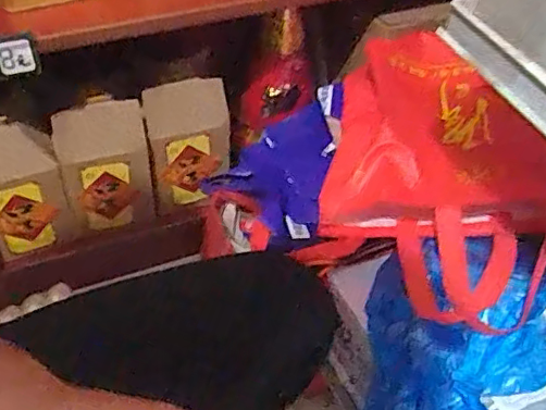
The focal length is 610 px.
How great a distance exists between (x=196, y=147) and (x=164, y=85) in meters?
0.100

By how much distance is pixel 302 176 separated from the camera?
2.698 ft

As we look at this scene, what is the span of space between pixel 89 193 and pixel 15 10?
0.265 m

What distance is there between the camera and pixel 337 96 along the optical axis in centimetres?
86.8

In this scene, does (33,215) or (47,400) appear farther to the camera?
(33,215)

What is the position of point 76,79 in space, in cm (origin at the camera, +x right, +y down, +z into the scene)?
(-25.6, -16.2, 80.0)

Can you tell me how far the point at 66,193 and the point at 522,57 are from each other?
623 mm

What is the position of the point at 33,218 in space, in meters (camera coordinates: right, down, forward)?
(-0.335, 0.019, 0.845)

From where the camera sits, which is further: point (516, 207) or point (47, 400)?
point (516, 207)

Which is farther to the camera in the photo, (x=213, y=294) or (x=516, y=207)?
(x=213, y=294)

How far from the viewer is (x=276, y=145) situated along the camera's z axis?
86.8 centimetres

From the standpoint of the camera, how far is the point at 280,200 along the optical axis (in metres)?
0.809

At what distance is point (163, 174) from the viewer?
90.1 centimetres

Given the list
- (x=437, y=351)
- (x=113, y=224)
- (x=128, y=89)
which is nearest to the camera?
(x=437, y=351)

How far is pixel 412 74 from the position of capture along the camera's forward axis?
2.649ft

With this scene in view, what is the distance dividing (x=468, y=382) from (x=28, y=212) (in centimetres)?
60.5

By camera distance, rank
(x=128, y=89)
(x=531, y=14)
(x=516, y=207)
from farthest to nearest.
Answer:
(x=128, y=89) → (x=516, y=207) → (x=531, y=14)

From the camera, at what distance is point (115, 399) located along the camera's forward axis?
0.283 meters

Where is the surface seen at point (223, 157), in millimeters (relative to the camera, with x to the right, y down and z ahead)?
(-75, -71, 927)

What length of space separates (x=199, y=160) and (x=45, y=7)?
0.993 ft

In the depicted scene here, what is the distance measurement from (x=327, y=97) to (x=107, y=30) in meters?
0.314

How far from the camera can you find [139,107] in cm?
83.5

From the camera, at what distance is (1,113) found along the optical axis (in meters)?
0.769
